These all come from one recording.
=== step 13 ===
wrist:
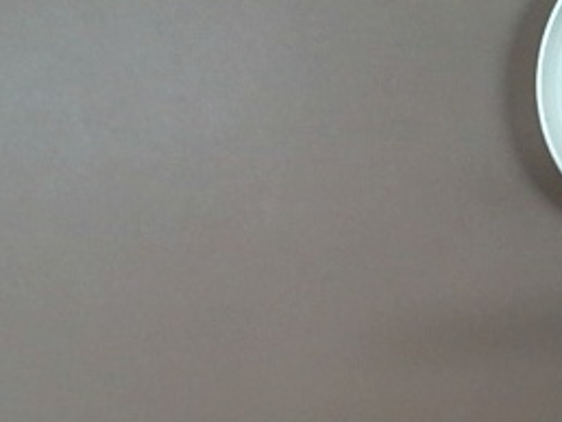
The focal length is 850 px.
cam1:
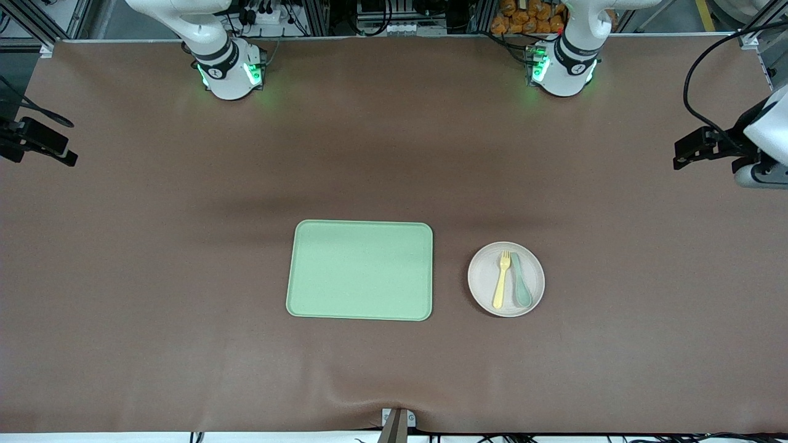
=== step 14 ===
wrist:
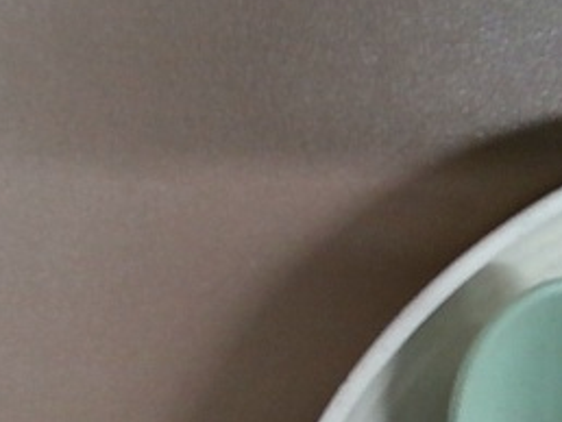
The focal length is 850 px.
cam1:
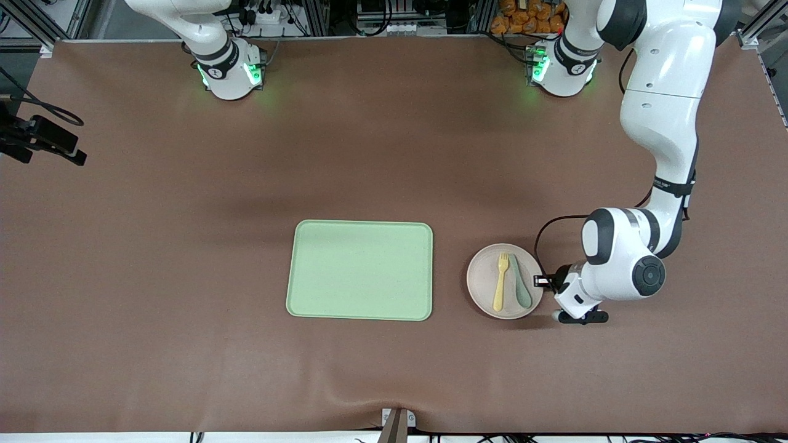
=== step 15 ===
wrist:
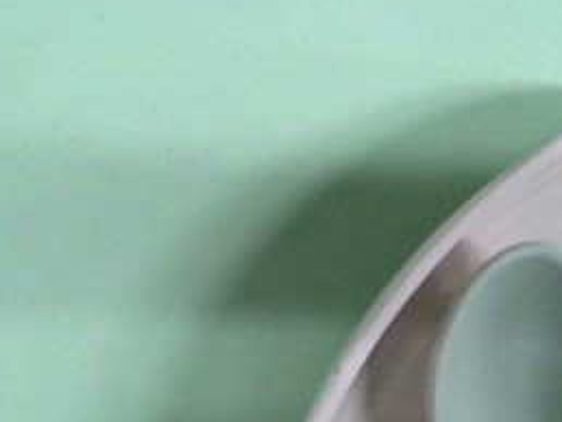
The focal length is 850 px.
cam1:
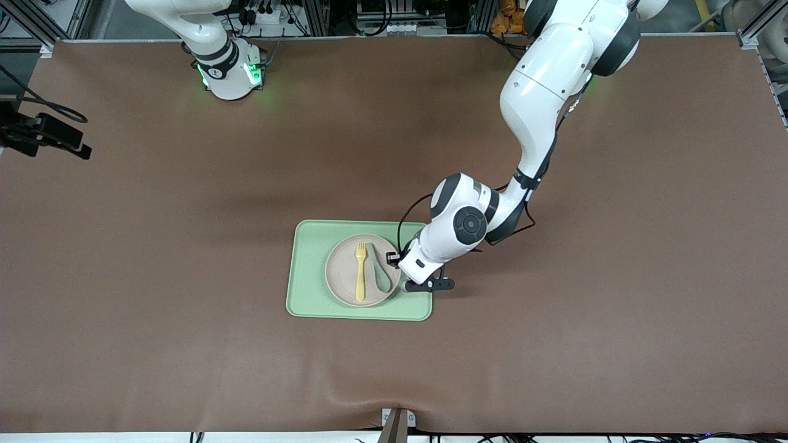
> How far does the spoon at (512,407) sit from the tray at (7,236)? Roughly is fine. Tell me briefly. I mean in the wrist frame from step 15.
About 4 inches, straight-line.
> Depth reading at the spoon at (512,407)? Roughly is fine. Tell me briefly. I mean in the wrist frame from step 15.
Roughly 6 inches from the viewpoint.
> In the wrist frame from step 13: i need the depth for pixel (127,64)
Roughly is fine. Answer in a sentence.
The camera is 23 inches from pixel (127,64).
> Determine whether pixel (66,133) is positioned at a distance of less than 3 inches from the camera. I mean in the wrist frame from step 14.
nope
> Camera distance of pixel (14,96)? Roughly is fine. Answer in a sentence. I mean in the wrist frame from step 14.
It's about 6 inches away.
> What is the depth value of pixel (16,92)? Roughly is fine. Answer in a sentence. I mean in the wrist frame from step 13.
It's roughly 23 inches from the lens.
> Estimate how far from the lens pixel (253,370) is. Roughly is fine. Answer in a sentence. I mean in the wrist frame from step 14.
Pixel (253,370) sits about 6 inches away.
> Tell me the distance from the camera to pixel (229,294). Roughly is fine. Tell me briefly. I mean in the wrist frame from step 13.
Estimated at 23 inches.
